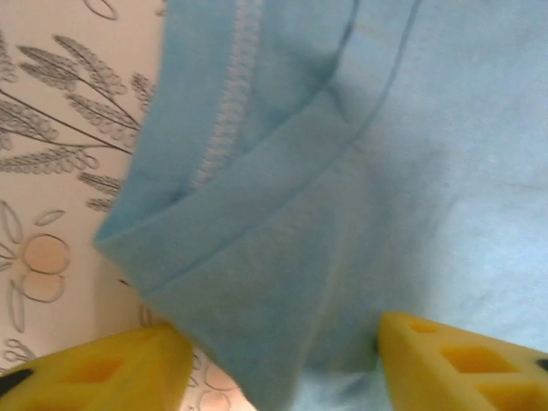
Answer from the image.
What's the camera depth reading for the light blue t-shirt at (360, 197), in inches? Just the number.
3.8
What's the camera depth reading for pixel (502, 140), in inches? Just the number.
4.2
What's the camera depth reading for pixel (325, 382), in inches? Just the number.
3.9
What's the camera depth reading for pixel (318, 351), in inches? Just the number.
3.7
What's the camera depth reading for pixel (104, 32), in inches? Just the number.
3.1
